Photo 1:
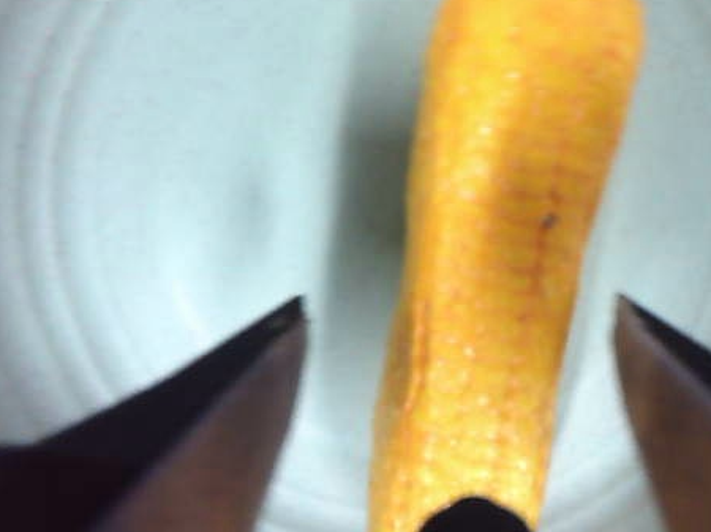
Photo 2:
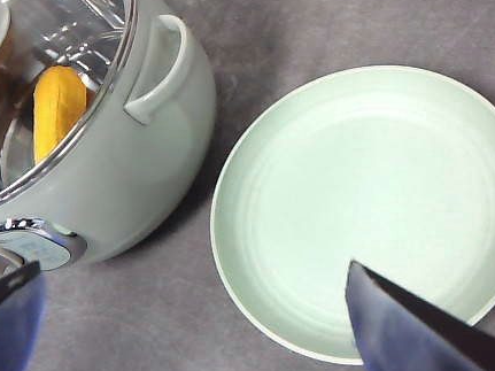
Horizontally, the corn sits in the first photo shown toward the right.
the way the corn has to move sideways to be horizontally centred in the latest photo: right.
